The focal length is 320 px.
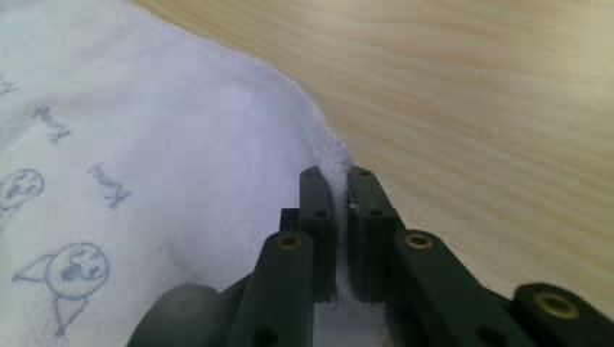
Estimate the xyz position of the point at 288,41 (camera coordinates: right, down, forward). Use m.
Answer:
(-0.009, -0.068, 0.162)

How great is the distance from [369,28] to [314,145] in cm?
8.2

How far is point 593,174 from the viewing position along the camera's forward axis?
0.11 meters

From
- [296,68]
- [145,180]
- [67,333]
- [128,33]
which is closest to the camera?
[67,333]

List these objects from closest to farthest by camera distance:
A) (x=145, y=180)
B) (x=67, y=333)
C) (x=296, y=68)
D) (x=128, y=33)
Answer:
(x=67, y=333) → (x=145, y=180) → (x=296, y=68) → (x=128, y=33)

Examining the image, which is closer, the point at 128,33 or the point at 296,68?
the point at 296,68

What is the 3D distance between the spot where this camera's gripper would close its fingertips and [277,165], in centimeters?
2.2

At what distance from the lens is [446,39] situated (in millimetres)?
147

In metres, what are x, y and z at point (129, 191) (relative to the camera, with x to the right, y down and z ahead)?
(-0.069, 0.007, 0.122)

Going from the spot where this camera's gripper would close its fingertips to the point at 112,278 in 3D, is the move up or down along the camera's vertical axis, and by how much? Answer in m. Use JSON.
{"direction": "down", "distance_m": 0.027}

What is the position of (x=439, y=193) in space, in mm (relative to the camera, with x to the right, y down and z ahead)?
(49, 7, 115)

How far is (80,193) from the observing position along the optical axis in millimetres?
125

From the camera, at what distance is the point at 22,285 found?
0.11 meters

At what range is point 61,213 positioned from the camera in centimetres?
12.1

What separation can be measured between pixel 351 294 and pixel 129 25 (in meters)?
0.20

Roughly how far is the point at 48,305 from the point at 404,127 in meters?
0.14

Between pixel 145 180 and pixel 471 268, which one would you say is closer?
pixel 471 268

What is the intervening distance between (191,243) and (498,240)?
10.2 centimetres

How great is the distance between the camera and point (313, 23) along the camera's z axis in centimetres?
16.5

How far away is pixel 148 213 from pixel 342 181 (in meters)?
0.07

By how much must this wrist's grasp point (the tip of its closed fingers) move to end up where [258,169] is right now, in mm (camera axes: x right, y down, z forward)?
(-26, -8, 3)

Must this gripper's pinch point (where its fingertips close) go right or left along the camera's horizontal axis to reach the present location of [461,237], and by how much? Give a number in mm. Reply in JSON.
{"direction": "right", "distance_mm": 44}

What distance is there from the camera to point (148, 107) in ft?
0.50

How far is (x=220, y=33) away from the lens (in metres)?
0.17

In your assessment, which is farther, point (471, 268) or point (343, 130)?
point (343, 130)

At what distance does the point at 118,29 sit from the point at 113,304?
0.540ft

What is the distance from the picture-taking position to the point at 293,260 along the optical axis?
0.06 m
